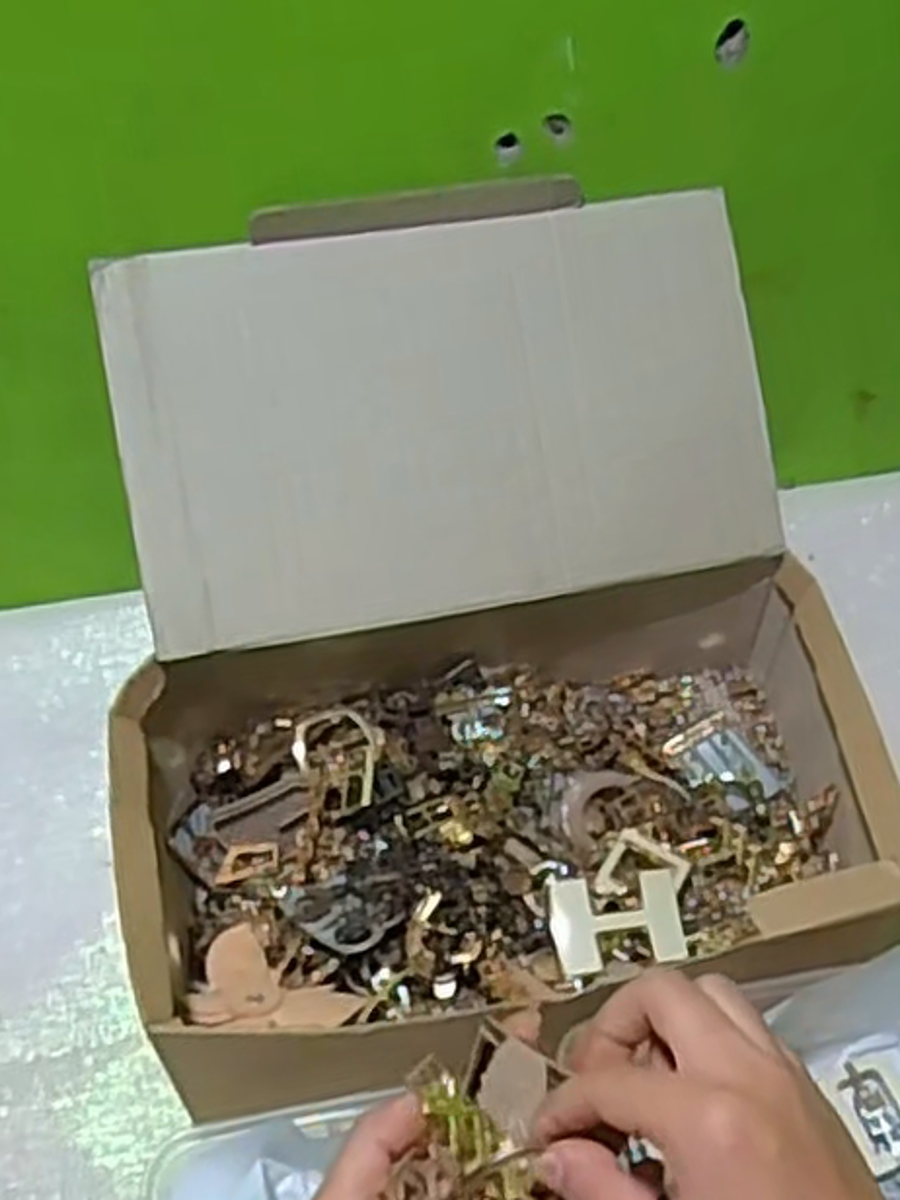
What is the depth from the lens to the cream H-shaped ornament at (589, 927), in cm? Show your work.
Edge pixels: (549, 932), (680, 910)
Physical span across the line of sight ~ 5.8 cm
Apparent span = sqrt((680 - 549)**2 + (932 - 910)**2) = 133 px
Focal length ~ 1230 px
Depth = focal length * physical span / apparent span = 1230 * 5.8 / 133 = 53.6 cm
